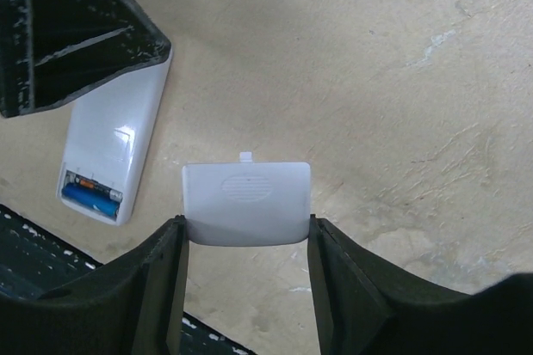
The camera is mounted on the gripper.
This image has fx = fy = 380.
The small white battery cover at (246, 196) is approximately 47 mm in width.
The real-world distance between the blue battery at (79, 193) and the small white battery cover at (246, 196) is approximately 168 mm.
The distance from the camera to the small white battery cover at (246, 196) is 140 mm.
